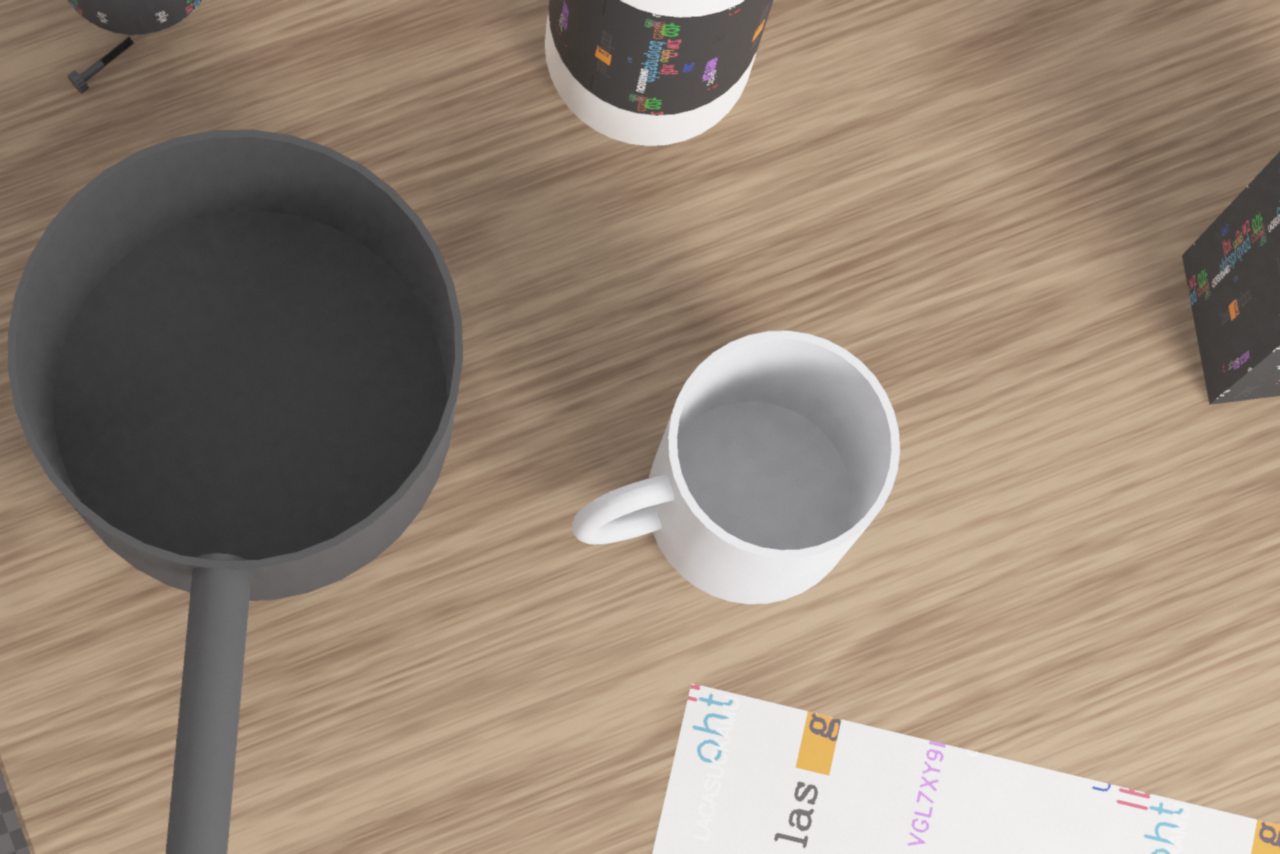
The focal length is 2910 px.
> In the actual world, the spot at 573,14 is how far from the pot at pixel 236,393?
21 centimeters.
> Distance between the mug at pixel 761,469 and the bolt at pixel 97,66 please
32 centimeters.
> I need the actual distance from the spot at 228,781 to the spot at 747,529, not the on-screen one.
25 centimeters.
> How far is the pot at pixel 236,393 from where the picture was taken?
118 centimeters.
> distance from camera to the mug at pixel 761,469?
119 centimeters.
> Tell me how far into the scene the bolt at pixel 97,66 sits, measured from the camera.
120 centimeters.
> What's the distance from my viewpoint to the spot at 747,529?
118 centimeters.
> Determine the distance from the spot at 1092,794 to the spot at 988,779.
4 centimeters.
